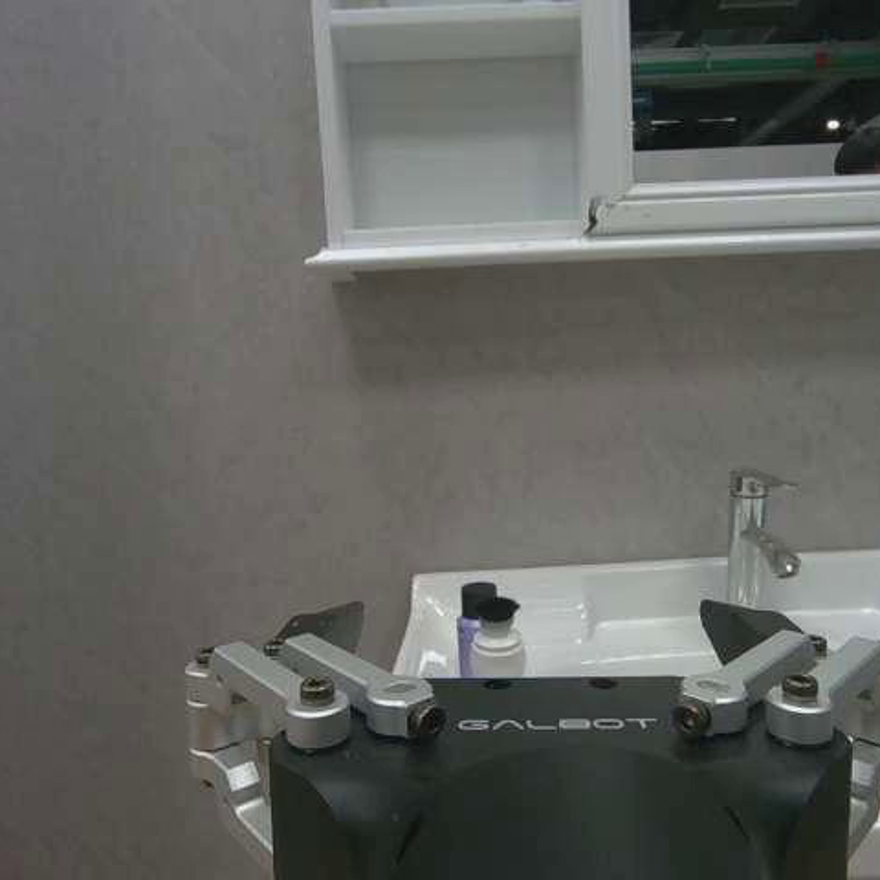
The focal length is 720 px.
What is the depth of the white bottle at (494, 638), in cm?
56.3
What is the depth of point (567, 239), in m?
0.755
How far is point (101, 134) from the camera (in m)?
0.827
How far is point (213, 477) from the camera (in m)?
0.885
